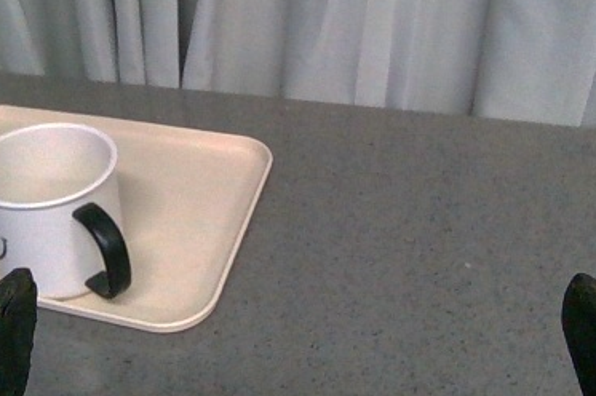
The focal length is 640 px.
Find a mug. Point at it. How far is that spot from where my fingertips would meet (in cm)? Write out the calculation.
Where the fingertips would meet: at (298, 291), depth ≈ 10.0 cm
Mug: at (43, 181), depth ≈ 45.4 cm
Ahead = object depth − fingertip depth = 45.4 − 10.0 = 35.4 cm
Right of the fingertips ≈ -15.4 cm
Down from the fingertips ≈ 0.1 cm
Distance = √(ahead² + right² + down²) = √(35.4² + (-15.4)² + 0.1²) = 38.6 cm
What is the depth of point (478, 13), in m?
0.572
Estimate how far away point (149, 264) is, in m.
0.445
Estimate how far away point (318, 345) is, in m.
0.384
